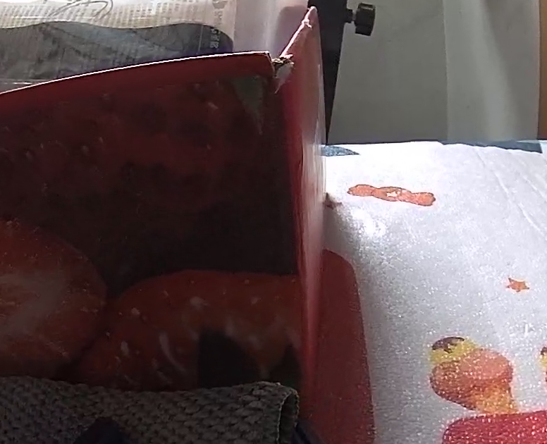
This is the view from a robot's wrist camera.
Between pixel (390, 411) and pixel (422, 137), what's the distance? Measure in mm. Around 1035 millimetres
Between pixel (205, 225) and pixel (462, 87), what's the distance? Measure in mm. Around 944 millimetres
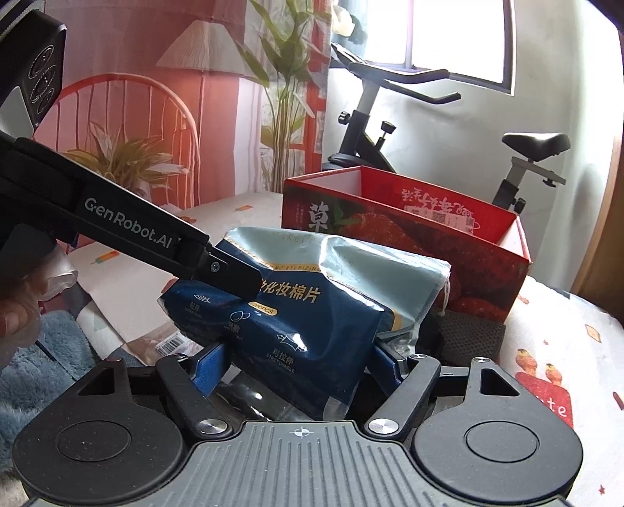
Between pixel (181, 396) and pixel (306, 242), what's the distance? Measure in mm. Around 108 millimetres
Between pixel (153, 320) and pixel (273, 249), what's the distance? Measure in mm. Around 212 millimetres
